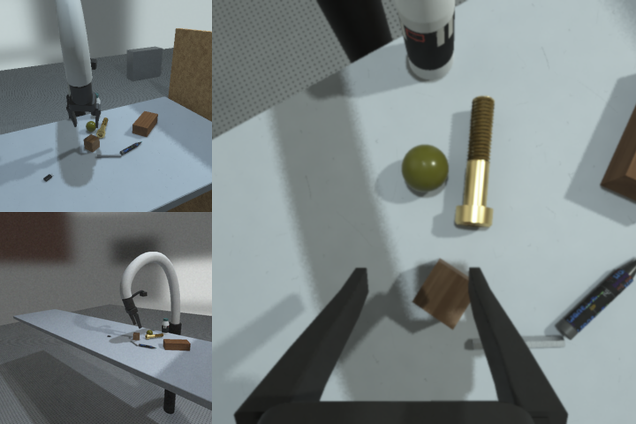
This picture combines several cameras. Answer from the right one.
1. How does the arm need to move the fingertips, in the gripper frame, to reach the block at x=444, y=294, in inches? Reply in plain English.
My fingers reach the block at x=444, y=294 once I move 0.7 inches to the right, 1.2 inches down and 1.2 inches forward.
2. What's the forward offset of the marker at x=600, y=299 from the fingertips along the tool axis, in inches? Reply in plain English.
Along the tool axis, the marker at x=600, y=299 sits beyond the tool tip by 1.6 inches.
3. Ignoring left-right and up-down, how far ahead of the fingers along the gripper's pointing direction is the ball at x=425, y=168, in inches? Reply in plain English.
Depth-wise, along the approach, the ball at x=425, y=168 lies in front of the fingers by 2.6 inches.
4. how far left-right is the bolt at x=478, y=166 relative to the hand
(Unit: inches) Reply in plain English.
I need to move sideways to line up with the bolt at x=478, y=166, and the move is 1.8 inches to the right.
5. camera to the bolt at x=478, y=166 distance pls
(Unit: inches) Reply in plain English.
The image puts the bolt at x=478, y=166 at a depth of 9.2 inches.
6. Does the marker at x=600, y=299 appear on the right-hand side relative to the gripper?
Yes.
